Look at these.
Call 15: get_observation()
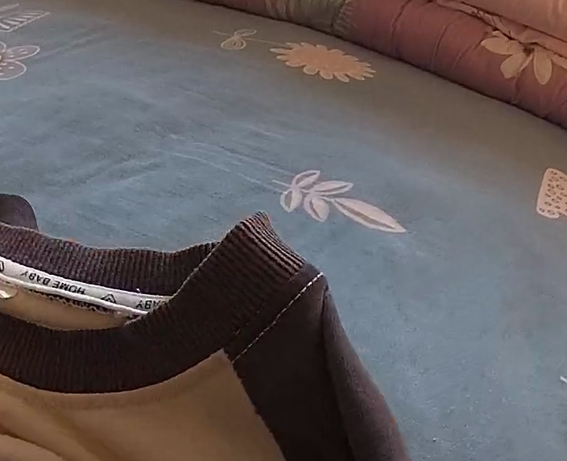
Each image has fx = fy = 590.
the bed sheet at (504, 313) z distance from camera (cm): 42.9
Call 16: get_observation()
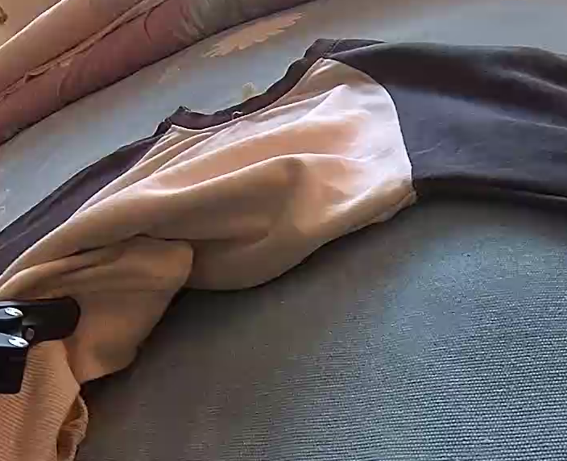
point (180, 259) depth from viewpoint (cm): 28.4
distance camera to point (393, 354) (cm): 21.8
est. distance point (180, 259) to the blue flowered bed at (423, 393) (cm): 13.7
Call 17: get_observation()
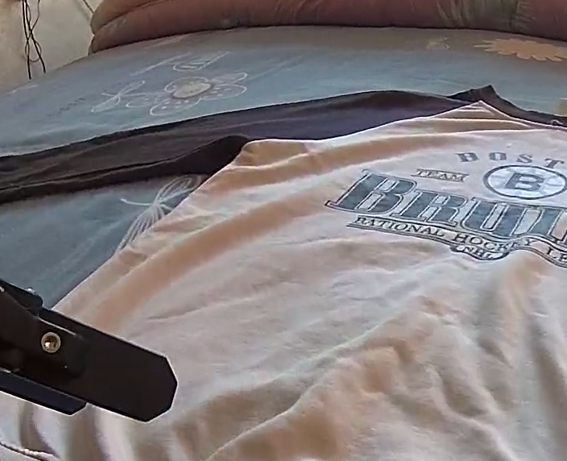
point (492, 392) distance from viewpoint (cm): 22.8
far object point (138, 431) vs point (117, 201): point (117, 201)
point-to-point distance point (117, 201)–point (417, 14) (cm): 75.6
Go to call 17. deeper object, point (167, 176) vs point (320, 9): point (320, 9)
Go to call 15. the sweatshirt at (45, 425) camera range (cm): 13.9
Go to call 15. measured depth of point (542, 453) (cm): 32.1
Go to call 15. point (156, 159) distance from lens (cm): 54.7
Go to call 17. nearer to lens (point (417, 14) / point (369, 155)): point (369, 155)
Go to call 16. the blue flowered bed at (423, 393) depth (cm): 19.7
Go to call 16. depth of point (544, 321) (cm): 19.7
